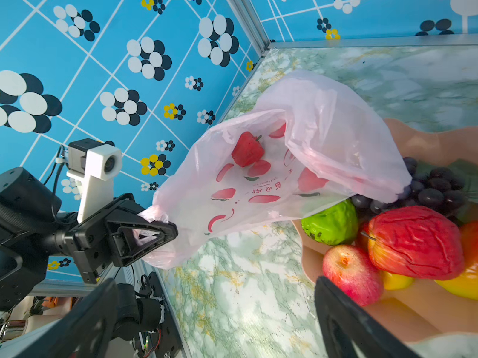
- Suppose a calibration error shifted a marker from the bumpy green fruit at column 331, row 226 to the bumpy red fruit at column 415, row 249. In which direction is the shift, right or left?
- right
- Starting from the middle of the photo, should the arm slide right or left to avoid the smaller apple at column 349, row 269?
- left
- To put a marker next to the bumpy green fruit at column 331, row 226 on the side nearest the bumpy red fruit at column 415, row 249, should it go on the left or right of the bumpy green fruit at column 331, row 226 in the photo?
- right
- Which vertical line of a 3x3 composition grid lies farther from the smaller apple at column 349, row 269: left or right?
- left
